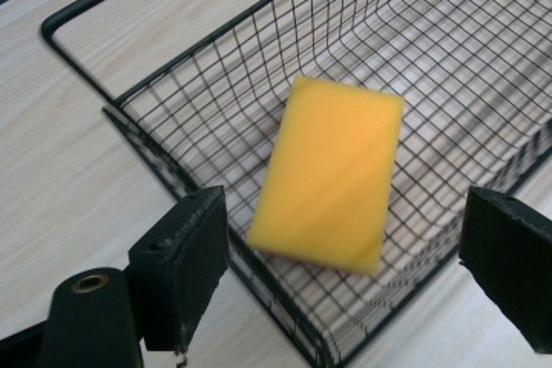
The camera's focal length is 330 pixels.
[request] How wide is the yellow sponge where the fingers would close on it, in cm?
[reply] 6.5 cm
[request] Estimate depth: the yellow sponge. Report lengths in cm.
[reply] 17.2 cm
